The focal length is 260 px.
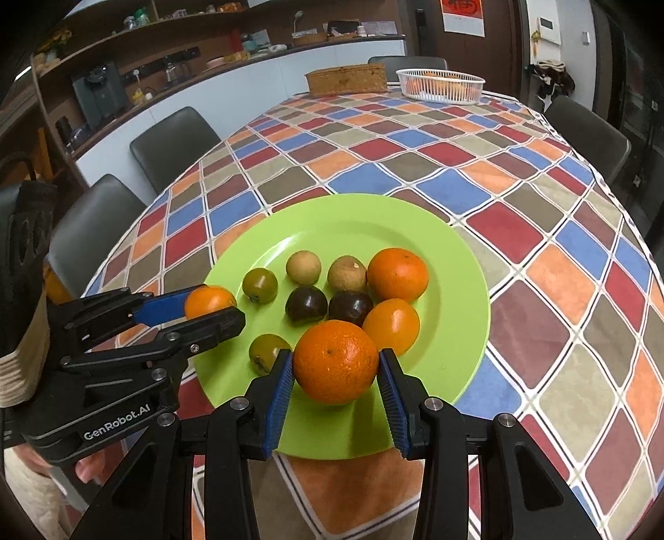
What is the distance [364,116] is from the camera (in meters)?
0.461

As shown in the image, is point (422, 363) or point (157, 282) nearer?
point (422, 363)

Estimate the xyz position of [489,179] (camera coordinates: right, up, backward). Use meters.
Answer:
(0.193, 0.134, -0.259)

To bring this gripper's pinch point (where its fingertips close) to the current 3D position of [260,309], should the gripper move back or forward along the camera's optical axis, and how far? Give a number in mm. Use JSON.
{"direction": "forward", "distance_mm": 64}

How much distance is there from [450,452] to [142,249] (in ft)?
1.404

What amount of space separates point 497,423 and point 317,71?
0.973 metres

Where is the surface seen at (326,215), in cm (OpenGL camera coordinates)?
(-0.9, 6.6, -23.2)

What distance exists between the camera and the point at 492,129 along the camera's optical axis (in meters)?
0.363

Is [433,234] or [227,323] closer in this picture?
[227,323]

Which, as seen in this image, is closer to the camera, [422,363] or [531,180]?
[422,363]

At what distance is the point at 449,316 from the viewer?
0.501 feet

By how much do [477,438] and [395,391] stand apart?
36mm

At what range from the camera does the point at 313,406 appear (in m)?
0.137

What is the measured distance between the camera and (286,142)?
0.425m

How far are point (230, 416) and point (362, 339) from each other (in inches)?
2.52

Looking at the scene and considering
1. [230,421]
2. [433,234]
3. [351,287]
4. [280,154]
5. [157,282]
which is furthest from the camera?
[280,154]

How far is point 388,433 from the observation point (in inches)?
4.49

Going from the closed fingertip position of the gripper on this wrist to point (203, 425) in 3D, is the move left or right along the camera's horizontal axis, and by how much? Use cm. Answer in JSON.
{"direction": "left", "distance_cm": 4.4}

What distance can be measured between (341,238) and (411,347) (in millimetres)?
114

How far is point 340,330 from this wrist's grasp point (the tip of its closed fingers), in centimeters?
2.5

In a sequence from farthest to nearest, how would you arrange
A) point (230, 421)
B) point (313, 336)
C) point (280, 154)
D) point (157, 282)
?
point (280, 154) > point (157, 282) > point (313, 336) > point (230, 421)

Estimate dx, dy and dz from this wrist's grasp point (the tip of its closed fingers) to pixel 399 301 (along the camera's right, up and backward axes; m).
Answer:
(0.035, 0.028, -0.016)

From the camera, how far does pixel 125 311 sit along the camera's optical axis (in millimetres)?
121

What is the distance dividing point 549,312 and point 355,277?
15.9 centimetres

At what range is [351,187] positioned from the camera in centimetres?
28.2

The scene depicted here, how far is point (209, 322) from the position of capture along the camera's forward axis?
0.403ft

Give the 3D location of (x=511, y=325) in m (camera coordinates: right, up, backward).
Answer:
(0.127, -0.028, -0.152)
